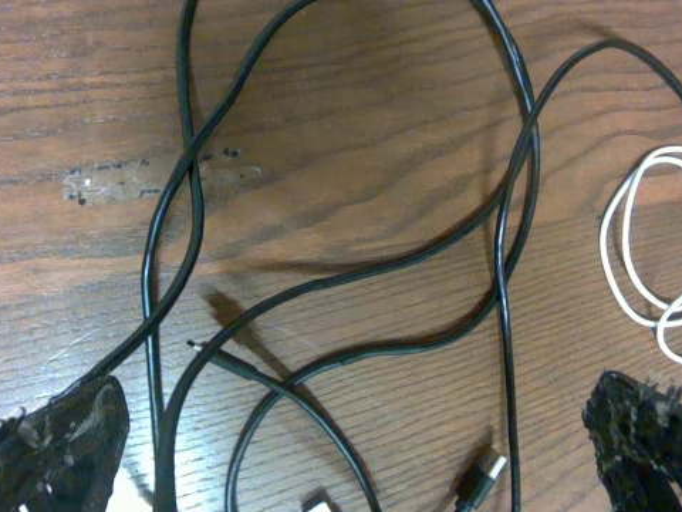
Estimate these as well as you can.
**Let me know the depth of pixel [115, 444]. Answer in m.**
The camera is 0.092 metres from pixel [115, 444].

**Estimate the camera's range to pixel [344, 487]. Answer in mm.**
Maybe 225 millimetres.

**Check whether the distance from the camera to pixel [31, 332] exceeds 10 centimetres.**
Yes

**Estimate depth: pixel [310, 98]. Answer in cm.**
It's about 21.6 centimetres away.

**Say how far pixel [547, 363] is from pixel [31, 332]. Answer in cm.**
About 25.0 centimetres apart.

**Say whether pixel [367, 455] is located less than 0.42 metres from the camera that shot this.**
Yes

